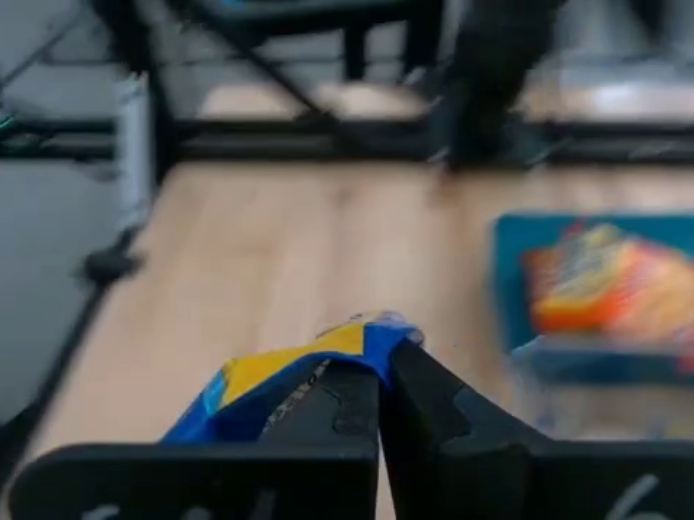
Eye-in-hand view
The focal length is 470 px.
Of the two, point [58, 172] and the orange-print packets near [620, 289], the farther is point [58, 172].
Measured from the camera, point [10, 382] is 130 cm away.
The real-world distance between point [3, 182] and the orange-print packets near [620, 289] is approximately 233 cm.
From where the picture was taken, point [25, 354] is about 137 cm away.
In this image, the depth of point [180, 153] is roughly 56 cm.
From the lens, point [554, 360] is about 30 cm away.
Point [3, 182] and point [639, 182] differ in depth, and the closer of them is point [639, 182].
